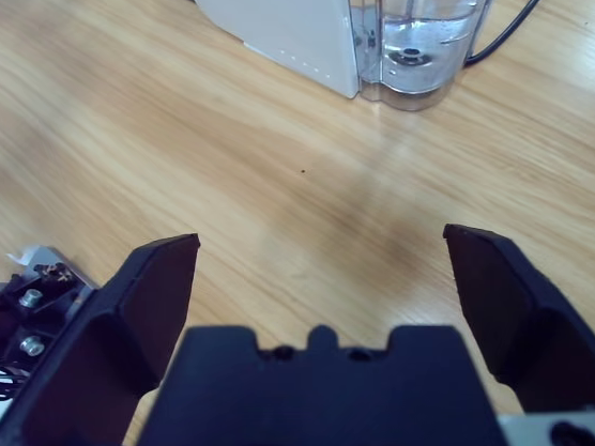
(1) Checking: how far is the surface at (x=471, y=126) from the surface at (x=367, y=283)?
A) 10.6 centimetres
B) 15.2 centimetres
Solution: B
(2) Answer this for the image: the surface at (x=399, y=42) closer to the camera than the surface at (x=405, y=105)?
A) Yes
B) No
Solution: A
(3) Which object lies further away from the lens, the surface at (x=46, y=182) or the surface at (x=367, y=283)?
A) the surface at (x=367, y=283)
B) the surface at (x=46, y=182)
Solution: B
